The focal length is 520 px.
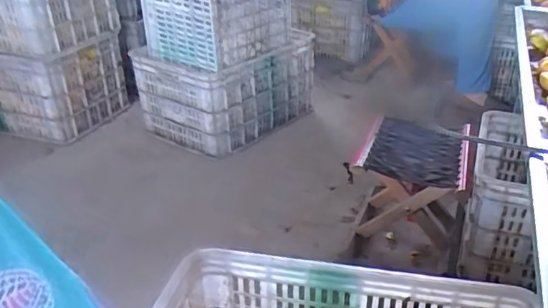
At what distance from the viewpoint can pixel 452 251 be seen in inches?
45.86

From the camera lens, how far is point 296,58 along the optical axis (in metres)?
1.783

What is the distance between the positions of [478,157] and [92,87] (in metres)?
1.244

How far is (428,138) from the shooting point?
119.7 centimetres

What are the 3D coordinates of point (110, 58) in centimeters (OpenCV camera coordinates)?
(-52.9, -31.5, 185.2)

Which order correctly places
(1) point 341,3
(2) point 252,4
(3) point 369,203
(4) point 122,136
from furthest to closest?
(1) point 341,3 → (4) point 122,136 → (2) point 252,4 → (3) point 369,203

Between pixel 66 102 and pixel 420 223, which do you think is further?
pixel 66 102

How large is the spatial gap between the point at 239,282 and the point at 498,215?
544 mm

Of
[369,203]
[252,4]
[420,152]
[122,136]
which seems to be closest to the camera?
[420,152]

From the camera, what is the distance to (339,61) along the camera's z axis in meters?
2.329

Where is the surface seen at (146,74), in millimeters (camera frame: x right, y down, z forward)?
(-365, -234, 1631)

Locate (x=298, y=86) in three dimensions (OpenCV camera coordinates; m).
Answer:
(0.097, -0.234, 1.837)

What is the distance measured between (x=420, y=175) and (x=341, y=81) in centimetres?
118.3

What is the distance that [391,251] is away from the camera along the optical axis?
1264 mm

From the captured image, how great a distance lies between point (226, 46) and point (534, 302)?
1.101 meters

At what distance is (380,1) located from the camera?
79.02 inches

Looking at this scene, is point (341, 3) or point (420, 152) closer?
point (420, 152)

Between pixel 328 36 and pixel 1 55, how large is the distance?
4.076 ft

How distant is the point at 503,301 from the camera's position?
69.8cm

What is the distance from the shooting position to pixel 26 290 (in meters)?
0.248

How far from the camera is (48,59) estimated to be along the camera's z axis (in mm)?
1604

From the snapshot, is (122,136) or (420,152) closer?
(420,152)

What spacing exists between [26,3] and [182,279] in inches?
42.27
